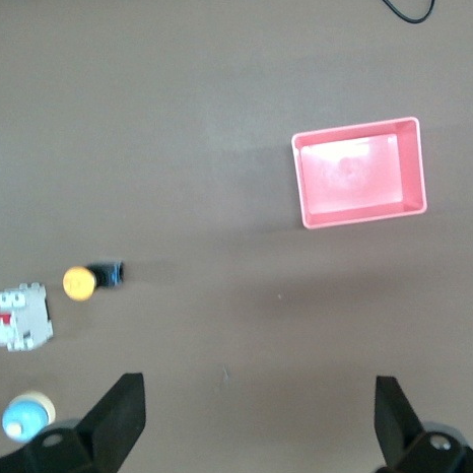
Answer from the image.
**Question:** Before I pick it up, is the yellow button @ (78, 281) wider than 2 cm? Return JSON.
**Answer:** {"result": true}

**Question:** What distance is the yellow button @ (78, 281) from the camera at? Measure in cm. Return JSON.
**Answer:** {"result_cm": 46.4}

